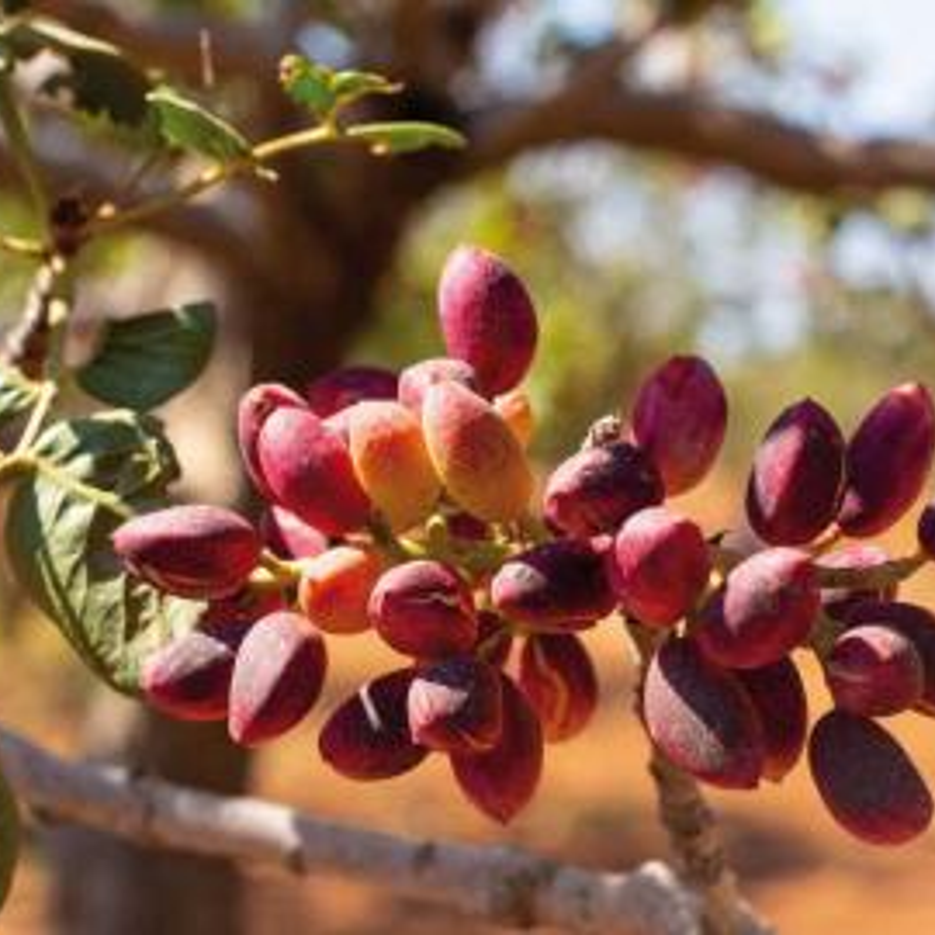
Estimate the distance from the camera to the leaf stem seen at 206,181. Reply in plain English. That's 440 mm.
